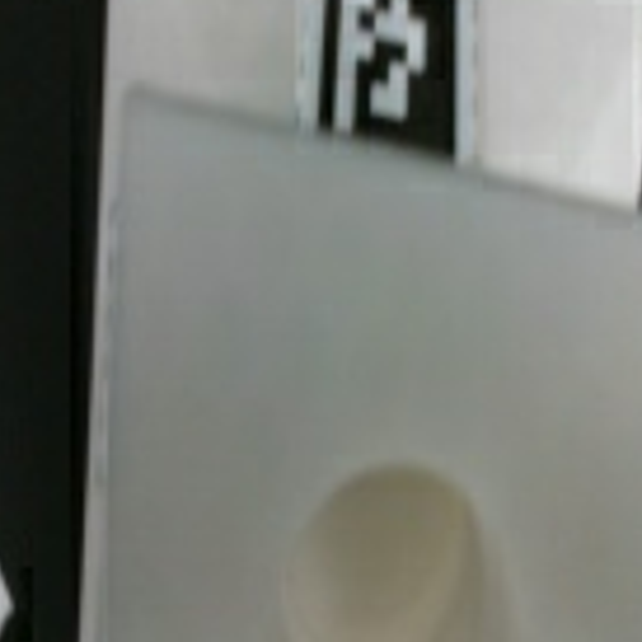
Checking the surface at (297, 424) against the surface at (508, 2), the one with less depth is the surface at (297, 424).
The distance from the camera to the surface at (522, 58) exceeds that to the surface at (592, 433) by 4.7 cm.
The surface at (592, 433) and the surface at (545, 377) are 0.5 cm apart.
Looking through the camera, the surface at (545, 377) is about 6.6 cm away.
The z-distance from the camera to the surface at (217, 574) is 6.8 cm.
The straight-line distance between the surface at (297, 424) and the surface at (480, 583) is 2.5 cm.
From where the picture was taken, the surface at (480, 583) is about 7.8 cm away.
